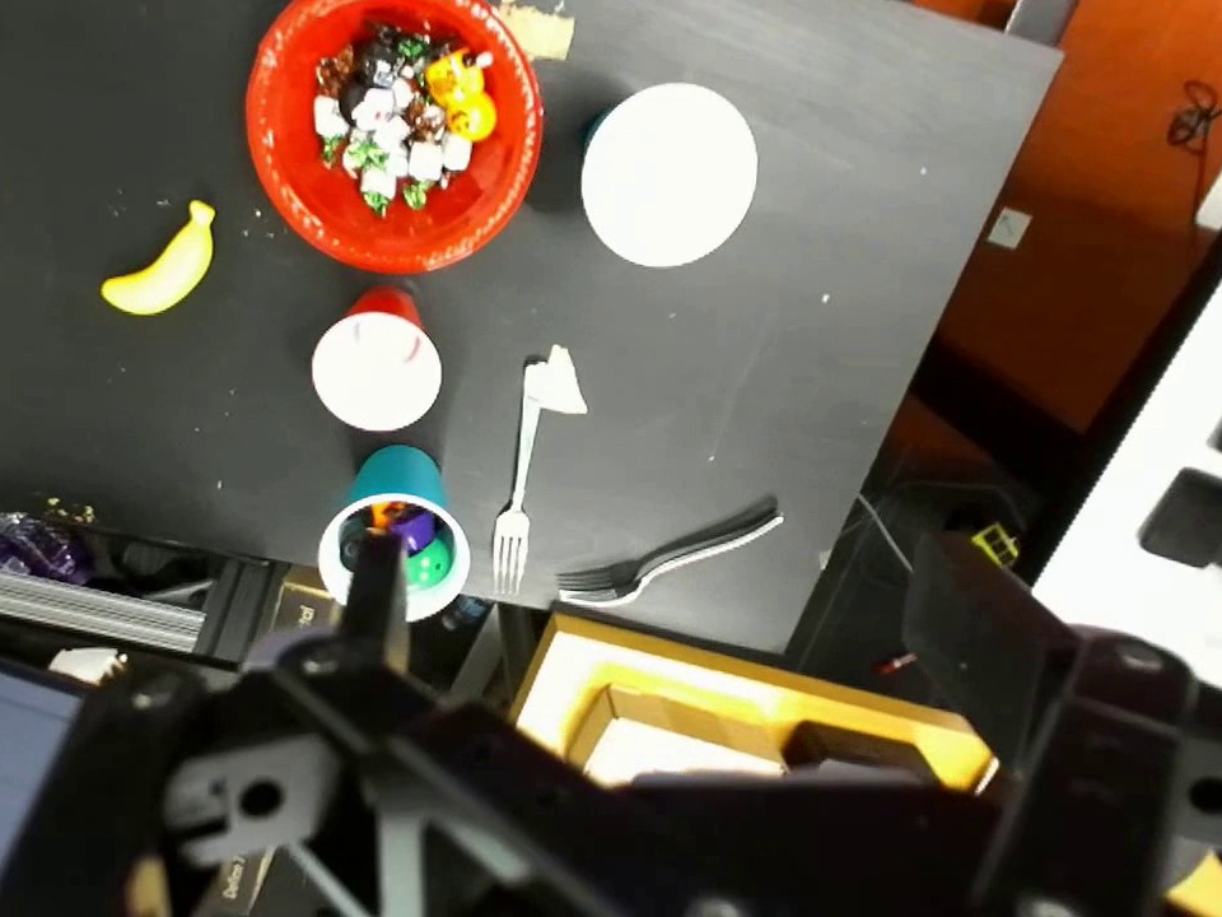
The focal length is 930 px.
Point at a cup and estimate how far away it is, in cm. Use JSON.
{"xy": [378, 371], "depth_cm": 59.5}
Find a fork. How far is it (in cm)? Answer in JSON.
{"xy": [588, 587], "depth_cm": 77.5}
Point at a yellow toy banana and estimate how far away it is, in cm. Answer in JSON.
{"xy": [147, 291], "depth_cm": 62.2}
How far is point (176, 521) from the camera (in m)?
0.725
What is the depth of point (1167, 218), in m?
1.468
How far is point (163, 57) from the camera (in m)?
0.587
